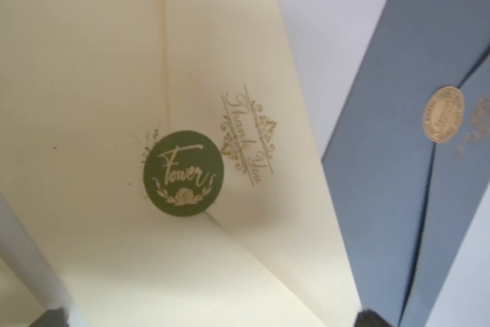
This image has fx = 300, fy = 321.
[request] If this photo were rotated 90 degrees clockwise, would the envelope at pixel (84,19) end up nearer the top or bottom?
Options: bottom | top
[reply] top
[request] Is the envelope lost if only the left half of the frame is kept?
Options: yes | no
[reply] no
